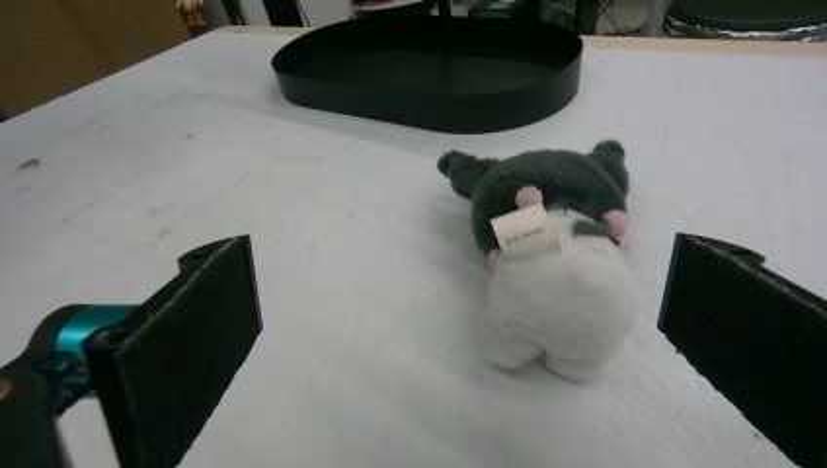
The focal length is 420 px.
Any idea how wide the paper tag is (cm)?
=> 1.6 centimetres.
What depth does the camera see the black oval tray at (cm)?
=> 38.2 centimetres.
